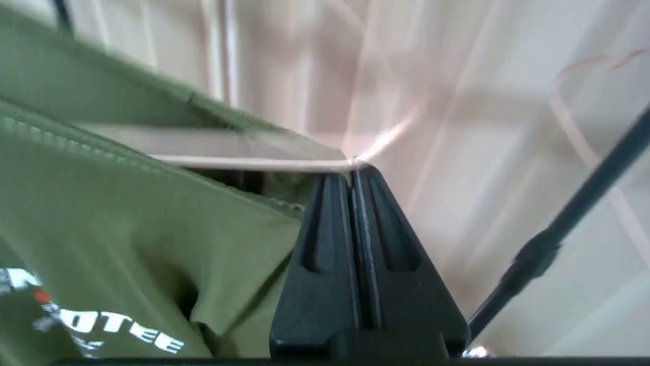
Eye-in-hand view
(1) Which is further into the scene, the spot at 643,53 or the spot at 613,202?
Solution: The more distant is the spot at 613,202.
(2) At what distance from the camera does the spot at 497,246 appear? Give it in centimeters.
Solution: Close to 75.7 cm.
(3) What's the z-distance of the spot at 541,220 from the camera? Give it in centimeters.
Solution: Estimated at 68.0 cm.
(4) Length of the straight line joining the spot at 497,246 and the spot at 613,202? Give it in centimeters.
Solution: 23.4 cm or so.
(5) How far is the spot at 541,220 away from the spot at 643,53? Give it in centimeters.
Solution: My estimate is 34.8 cm.
